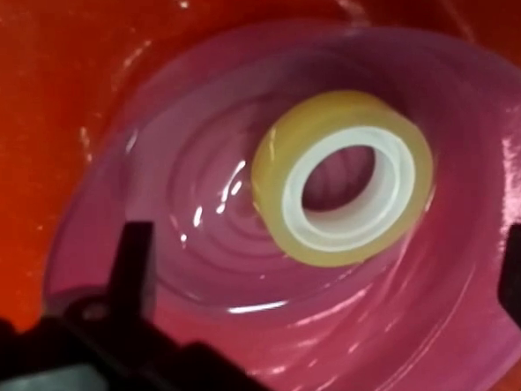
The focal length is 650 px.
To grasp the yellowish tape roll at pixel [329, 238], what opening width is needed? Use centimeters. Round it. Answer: Looks like 4 centimeters.
